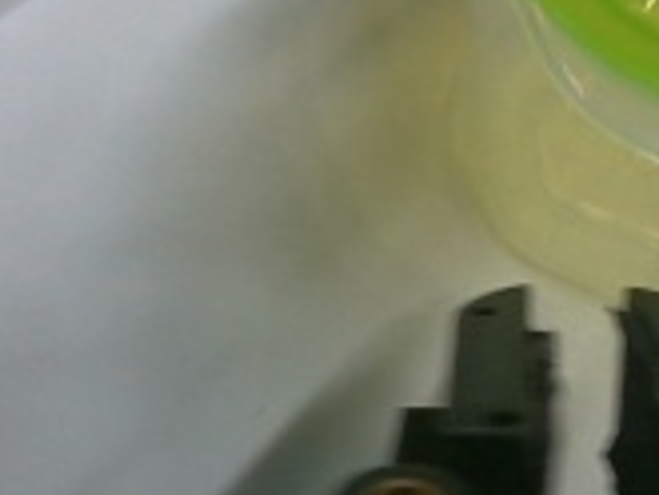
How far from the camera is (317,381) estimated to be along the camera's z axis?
0.129 meters

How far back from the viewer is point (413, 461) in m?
0.078

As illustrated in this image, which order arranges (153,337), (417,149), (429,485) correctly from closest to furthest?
(429,485), (153,337), (417,149)

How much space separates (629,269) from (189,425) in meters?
0.073

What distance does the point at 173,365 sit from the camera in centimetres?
12.8

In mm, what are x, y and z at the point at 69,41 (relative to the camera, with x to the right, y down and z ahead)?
(-41, -33, 155)

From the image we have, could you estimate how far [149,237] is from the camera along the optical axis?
138 millimetres

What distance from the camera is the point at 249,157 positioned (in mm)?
147

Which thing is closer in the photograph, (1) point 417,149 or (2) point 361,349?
(2) point 361,349

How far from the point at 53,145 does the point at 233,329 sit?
0.041m

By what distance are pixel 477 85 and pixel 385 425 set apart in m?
0.066

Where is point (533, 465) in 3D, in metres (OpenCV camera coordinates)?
(0.019, 0.020, 0.078)

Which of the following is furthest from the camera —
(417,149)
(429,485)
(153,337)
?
(417,149)

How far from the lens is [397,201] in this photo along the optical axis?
146 mm

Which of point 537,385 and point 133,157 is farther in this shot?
point 133,157

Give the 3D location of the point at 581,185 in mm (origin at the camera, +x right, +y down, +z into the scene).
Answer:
(42, -11, 143)

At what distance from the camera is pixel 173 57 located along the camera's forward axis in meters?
0.156

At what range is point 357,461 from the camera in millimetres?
123

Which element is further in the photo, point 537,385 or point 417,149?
point 417,149

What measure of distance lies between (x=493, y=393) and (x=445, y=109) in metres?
0.084

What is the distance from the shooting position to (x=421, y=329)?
13.4 cm

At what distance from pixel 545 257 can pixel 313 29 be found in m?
0.060

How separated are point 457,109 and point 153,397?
0.073m
